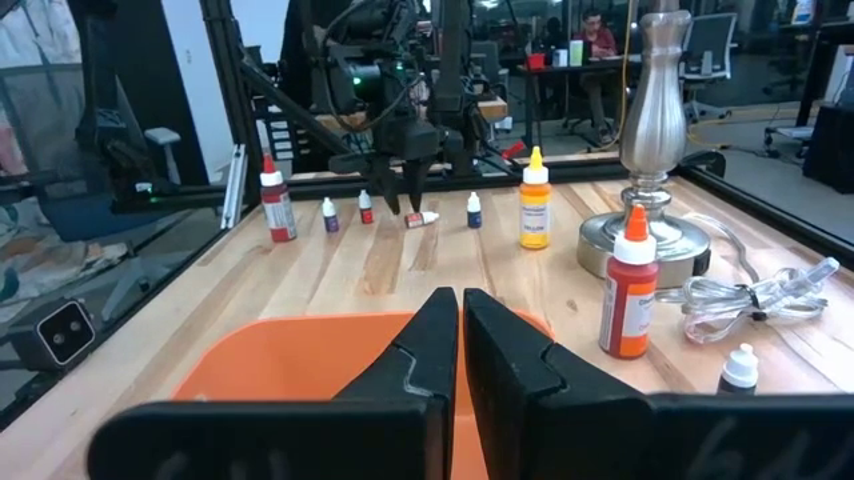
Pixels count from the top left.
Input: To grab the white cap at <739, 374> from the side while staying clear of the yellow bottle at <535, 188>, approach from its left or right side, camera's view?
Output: right
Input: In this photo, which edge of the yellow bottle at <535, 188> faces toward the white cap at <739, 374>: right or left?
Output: right
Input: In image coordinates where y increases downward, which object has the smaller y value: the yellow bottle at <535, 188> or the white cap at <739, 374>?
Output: the yellow bottle
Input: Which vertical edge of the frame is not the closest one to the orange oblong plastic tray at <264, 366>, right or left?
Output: right
